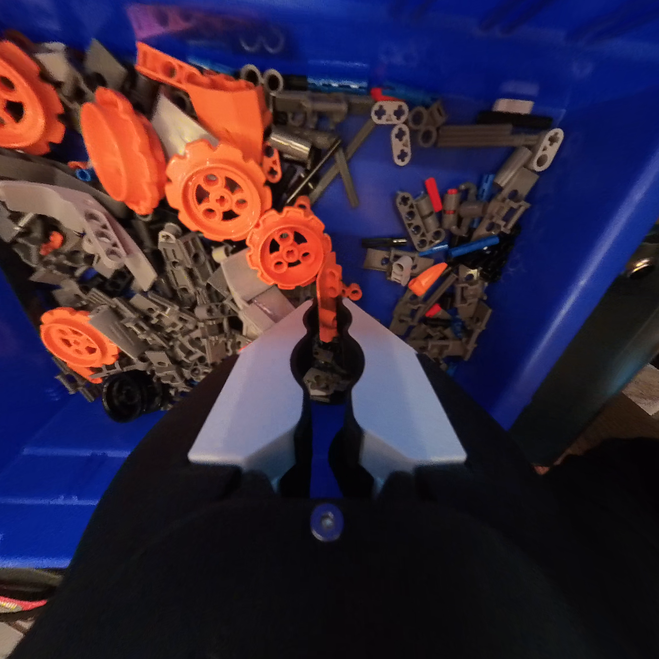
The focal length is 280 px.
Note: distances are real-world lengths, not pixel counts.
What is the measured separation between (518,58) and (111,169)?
0.488ft

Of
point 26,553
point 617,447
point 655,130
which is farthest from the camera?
point 617,447

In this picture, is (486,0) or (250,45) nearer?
(486,0)

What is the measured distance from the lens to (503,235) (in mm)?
144

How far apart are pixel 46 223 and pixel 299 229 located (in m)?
0.123

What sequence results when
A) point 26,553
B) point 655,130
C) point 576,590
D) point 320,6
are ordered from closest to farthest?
point 576,590
point 320,6
point 655,130
point 26,553

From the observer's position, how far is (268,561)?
0.145ft

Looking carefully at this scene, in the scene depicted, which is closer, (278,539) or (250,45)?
(278,539)

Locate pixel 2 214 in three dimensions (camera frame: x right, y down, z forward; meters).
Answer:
(-0.145, -0.051, 0.122)

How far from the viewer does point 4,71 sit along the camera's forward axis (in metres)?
0.095

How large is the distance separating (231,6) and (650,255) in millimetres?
200

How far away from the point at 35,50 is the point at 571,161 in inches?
8.27

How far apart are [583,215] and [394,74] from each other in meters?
0.091

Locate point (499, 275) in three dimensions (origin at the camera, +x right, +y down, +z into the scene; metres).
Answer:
(0.094, -0.030, 0.152)

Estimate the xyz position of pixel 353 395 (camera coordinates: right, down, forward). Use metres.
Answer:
(0.007, 0.019, 0.079)

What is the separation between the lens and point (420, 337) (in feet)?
0.582

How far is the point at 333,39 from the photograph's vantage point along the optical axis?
0.269 feet

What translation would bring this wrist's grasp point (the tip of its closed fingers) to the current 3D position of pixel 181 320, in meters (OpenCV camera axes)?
(-0.082, 0.010, 0.002)

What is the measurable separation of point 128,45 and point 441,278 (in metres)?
0.166

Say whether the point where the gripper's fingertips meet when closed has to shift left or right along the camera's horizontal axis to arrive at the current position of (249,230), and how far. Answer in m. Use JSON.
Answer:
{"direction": "left", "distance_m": 0.034}

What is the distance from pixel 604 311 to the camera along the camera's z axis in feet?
0.510

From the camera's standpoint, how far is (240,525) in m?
0.049

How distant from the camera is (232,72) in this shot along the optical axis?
104 mm

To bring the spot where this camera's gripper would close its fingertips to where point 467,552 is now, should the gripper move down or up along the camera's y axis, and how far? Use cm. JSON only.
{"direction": "down", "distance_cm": 5.2}

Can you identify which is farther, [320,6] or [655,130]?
[655,130]

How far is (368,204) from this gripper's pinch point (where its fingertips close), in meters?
0.053

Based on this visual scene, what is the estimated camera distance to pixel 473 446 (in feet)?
0.215
